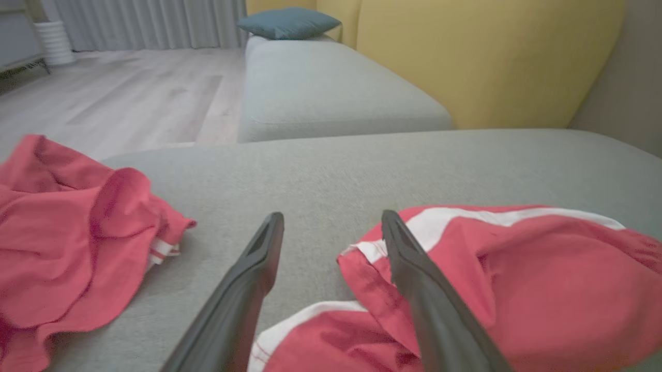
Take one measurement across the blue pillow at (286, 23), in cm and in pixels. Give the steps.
Real size ≈ 63.8 cm
Endpoints: (238, 23), (340, 23)
Apparent size = 340 - 238 = 102 px
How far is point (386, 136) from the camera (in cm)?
44.0
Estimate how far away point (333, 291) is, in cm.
20.0
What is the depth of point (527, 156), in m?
0.384
